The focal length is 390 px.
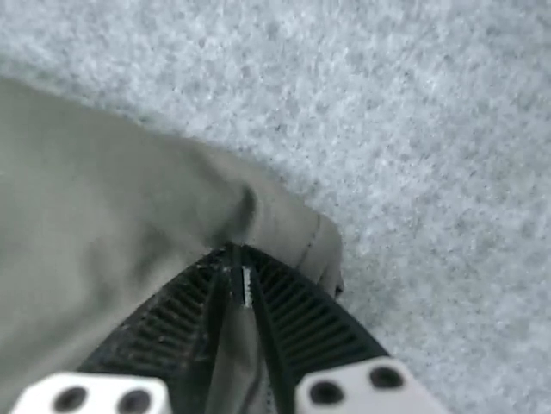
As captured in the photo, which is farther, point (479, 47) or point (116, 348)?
point (479, 47)

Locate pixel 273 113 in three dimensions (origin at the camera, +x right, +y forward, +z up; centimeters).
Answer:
(0.1, 10.8, 2.4)

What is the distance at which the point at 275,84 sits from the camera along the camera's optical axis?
0.11m

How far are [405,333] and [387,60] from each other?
86 millimetres

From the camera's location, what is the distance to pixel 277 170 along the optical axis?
112 millimetres

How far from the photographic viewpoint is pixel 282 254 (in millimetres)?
117

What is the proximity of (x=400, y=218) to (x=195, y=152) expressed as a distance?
0.211 ft

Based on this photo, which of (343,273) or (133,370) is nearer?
(133,370)

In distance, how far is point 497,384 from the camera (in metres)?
0.14

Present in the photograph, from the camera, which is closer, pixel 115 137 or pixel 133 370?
pixel 133 370

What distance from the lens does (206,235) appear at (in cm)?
11.5

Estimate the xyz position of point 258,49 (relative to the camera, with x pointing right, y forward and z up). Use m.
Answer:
(-0.003, 0.103, 0.040)

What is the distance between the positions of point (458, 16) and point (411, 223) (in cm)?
5.9

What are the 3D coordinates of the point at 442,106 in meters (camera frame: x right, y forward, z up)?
(0.048, 0.111, 0.027)

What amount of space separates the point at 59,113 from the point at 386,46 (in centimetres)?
8.7

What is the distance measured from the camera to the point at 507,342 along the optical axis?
0.439 ft

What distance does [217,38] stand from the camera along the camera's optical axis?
0.334ft

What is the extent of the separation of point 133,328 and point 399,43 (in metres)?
0.10

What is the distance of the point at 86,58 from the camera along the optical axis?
101 mm

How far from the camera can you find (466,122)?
0.369 ft

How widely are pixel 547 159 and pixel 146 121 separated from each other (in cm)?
11.7
